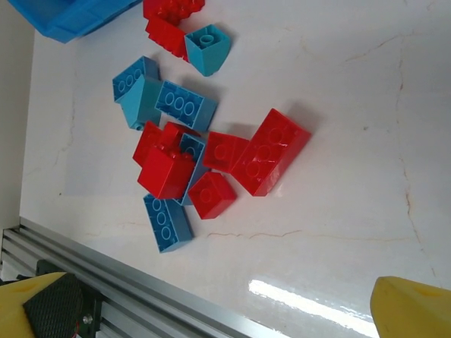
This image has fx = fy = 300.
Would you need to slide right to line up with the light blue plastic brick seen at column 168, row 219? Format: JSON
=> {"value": false}
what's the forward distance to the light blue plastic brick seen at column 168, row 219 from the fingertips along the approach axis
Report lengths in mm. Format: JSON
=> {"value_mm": 183}
